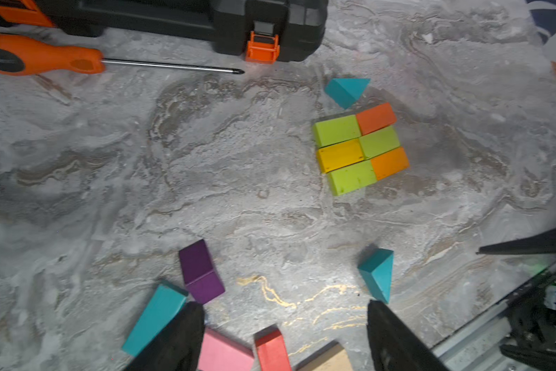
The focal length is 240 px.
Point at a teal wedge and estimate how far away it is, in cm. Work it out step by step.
Pixel: (346, 90)
Endpoints: (338, 78), (360, 97)
Size in the image = √((360 - 338)² + (97 - 78)²) = 29 px
Actual size ≈ 3.6 cm
Distance from the camera = focal length · actual size / size in the image = 240 · 3.6 / 29 = 29.8 cm
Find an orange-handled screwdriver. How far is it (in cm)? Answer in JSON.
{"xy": [29, 58], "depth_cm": 21.9}
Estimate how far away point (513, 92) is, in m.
0.422
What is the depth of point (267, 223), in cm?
27.7
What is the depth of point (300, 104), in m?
0.311
